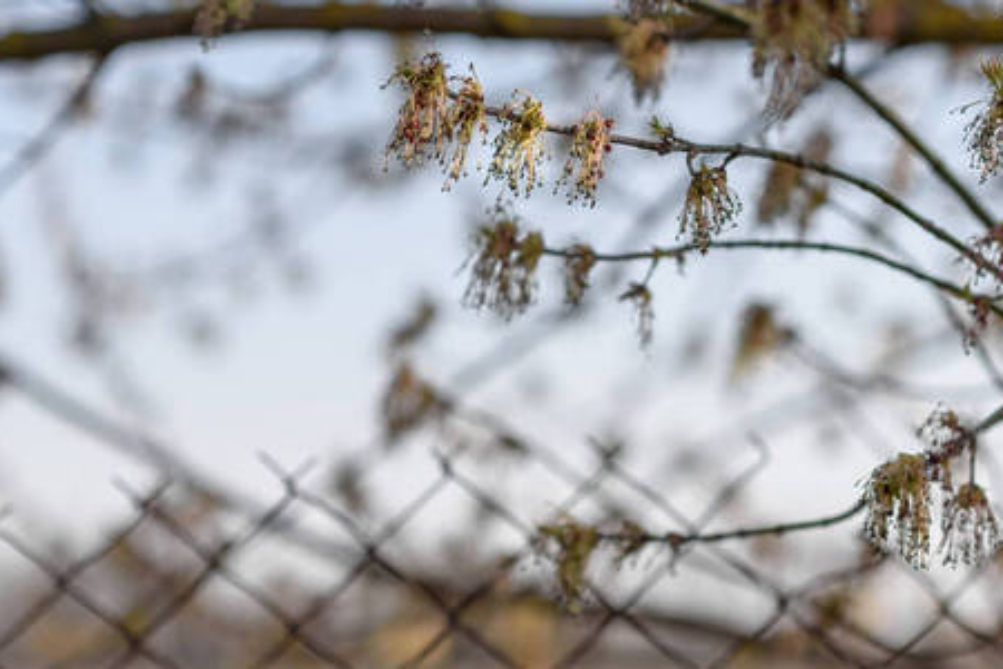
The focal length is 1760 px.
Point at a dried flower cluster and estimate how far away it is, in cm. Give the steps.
Location: (921, 493)
Opposite edges: (919, 429), (948, 565)
Size in pixels = sqrt((948 - 919)^2 + (565 - 429)^2) = 139 px
True size: about 5.0 cm
Depth = focal length * true size / size in pixels = 1760 * 5.0 / 139 = 63.3 cm
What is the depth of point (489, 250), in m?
0.690
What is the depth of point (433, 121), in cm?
60.7
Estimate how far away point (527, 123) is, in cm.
61.6
